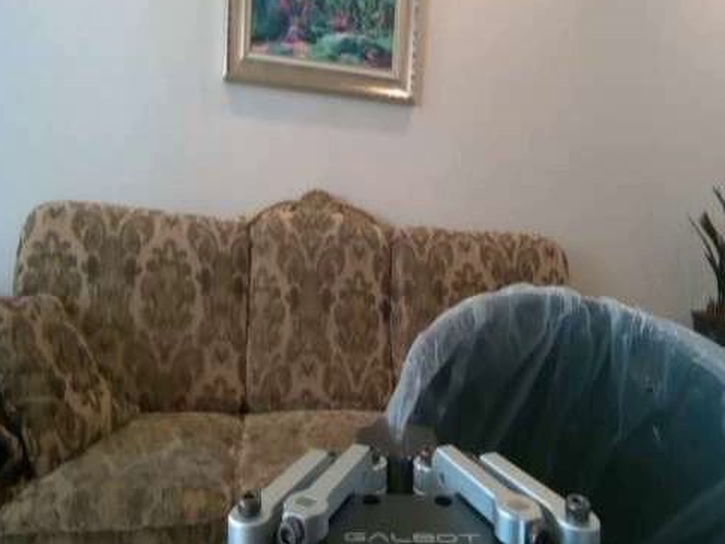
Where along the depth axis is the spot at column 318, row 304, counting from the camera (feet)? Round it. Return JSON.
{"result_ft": 6}
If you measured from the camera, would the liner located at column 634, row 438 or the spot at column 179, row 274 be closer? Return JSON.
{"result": "liner located at column 634, row 438"}
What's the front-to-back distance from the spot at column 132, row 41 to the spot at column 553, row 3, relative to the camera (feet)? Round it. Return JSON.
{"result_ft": 1}
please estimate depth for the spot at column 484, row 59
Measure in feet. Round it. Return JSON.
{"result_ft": 7}
